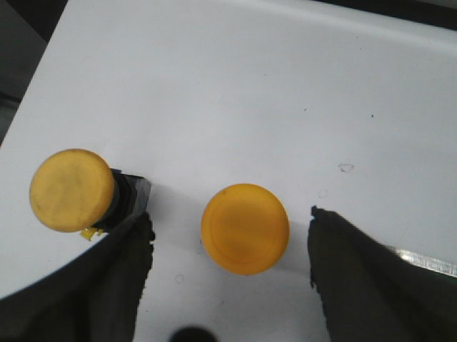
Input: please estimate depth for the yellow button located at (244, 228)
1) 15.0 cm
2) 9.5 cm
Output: 1)
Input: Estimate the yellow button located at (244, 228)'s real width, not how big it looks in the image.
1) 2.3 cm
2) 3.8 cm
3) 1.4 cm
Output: 2)
